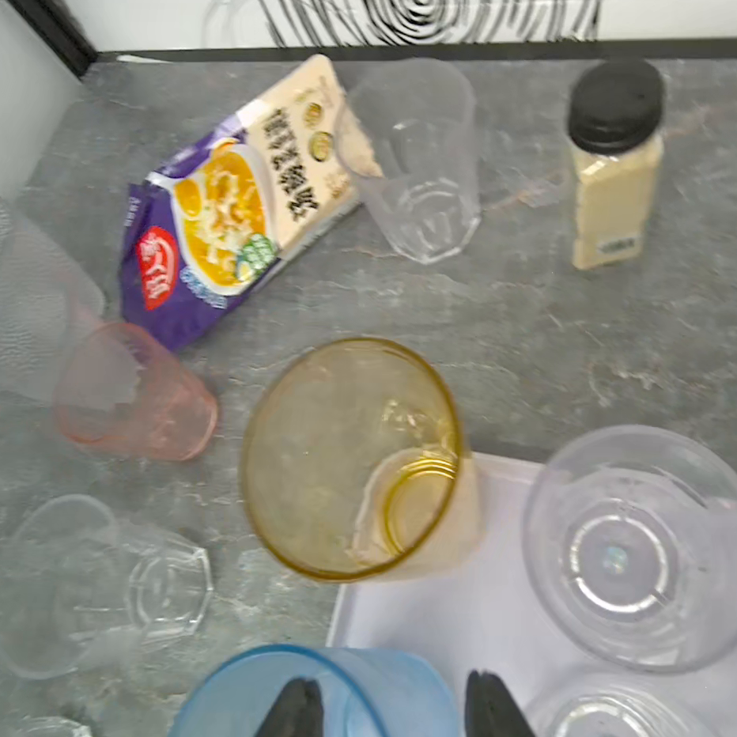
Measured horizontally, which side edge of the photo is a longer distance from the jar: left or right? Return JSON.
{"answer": "left"}
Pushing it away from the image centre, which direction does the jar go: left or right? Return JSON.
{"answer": "right"}
